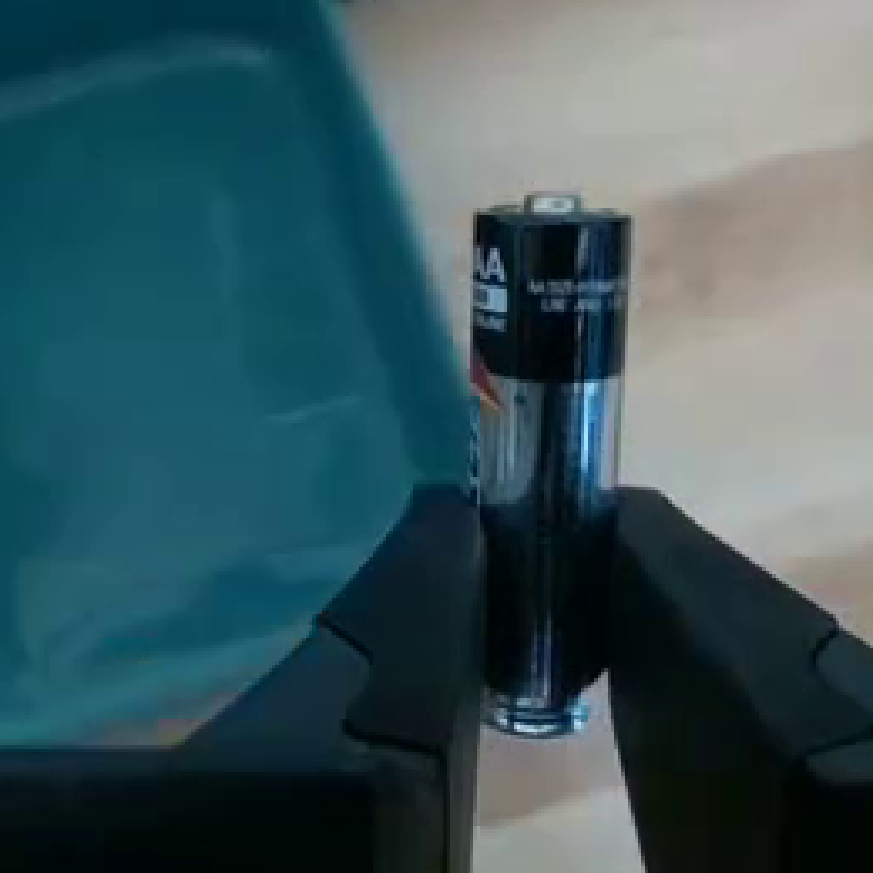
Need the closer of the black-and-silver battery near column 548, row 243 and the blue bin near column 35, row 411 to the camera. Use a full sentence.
Comparing the black-and-silver battery near column 548, row 243 with the blue bin near column 35, row 411, the nearer to the camera is the black-and-silver battery.
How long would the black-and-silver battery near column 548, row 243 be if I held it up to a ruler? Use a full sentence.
In the real world, the longest dimension of the black-and-silver battery near column 548, row 243 is about 5 cm.
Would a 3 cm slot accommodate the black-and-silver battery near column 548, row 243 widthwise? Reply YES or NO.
YES
